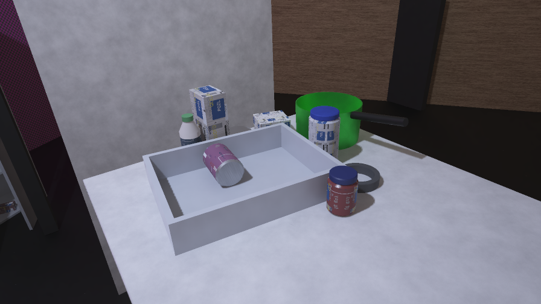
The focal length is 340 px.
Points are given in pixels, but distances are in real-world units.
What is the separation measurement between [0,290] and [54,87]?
1042 mm

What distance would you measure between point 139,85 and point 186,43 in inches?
8.68

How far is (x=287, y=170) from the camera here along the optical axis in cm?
88.8

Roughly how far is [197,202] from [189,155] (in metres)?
0.156

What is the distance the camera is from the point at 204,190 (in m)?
0.816

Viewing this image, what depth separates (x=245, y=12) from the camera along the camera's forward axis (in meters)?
1.269

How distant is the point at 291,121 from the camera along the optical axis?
1.188m

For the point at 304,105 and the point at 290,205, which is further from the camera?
the point at 304,105

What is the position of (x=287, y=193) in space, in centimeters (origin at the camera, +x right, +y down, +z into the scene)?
(3.5, 8.6, 70.0)

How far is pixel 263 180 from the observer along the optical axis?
2.788 feet

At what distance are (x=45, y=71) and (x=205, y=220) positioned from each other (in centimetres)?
72.7

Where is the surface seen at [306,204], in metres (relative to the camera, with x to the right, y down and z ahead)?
(0.079, 0.117, 0.741)

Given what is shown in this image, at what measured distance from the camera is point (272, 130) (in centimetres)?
96.9

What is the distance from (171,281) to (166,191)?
0.284 meters

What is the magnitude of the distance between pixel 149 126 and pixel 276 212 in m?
0.711

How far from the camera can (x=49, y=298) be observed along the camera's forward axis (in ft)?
4.581

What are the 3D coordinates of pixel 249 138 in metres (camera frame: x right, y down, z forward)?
(-0.059, -0.038, 0.945)

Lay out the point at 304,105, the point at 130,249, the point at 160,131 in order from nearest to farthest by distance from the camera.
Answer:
the point at 130,249, the point at 304,105, the point at 160,131

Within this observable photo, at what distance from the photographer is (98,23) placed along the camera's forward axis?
1.007 meters

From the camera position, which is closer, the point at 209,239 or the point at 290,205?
the point at 209,239

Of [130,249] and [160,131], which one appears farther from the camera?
[160,131]

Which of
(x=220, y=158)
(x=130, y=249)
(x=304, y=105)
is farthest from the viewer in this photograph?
(x=304, y=105)

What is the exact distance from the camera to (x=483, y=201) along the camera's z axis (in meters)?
0.746
